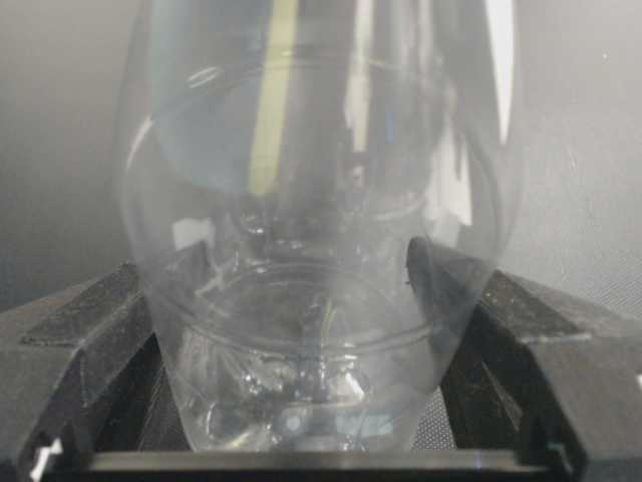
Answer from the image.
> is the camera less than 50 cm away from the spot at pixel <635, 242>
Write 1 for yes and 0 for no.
1
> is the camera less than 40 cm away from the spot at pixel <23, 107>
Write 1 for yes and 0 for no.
1
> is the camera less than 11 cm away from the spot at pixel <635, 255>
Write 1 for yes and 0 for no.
0
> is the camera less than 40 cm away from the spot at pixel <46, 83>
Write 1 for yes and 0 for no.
1
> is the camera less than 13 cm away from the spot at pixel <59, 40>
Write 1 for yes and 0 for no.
0
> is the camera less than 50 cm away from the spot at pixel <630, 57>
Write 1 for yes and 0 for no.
1
